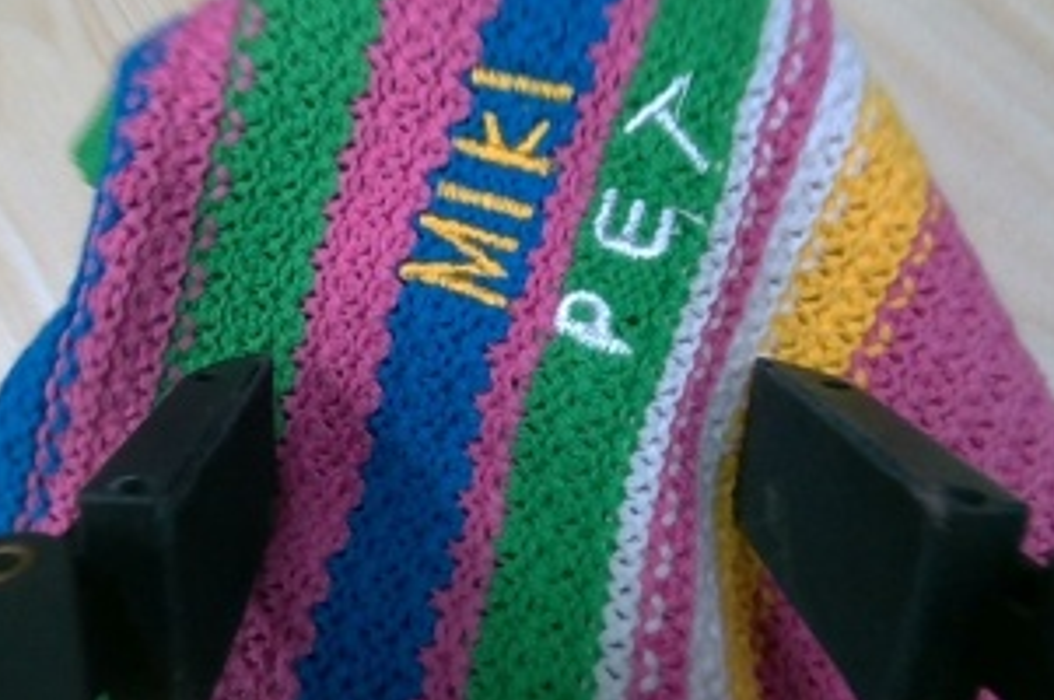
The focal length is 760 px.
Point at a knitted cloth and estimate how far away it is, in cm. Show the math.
Pixel: (509, 166)
Endpoints: (33, 348), (1020, 348)
Span in the image = 1020 - 33 = 987 px
True span ~ 12.5 cm
Depth = focal length * true span / span in the image = 760 * 12.5 / 987 = 9.6 cm
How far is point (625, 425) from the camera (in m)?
0.089
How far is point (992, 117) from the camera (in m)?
0.129
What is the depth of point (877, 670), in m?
0.066
